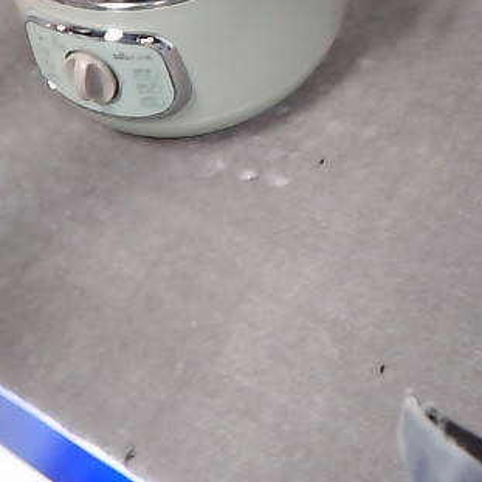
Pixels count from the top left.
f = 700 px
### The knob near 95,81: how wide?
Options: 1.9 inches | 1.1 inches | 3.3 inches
1.1 inches

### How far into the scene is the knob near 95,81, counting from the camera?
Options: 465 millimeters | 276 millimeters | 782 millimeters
465 millimeters

